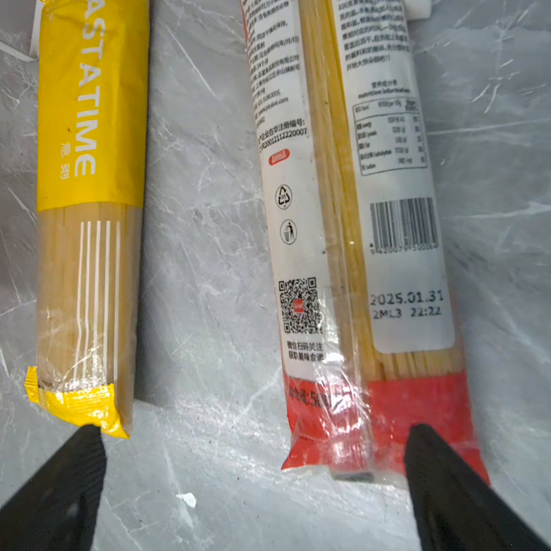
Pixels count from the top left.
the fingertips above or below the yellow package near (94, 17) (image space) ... below
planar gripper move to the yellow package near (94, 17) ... 4.3 inches to the left, then 3.8 inches up
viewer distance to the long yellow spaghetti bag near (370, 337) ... 6.0 inches
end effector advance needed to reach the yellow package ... 8.2 inches
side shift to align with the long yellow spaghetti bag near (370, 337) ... 1.7 inches to the right
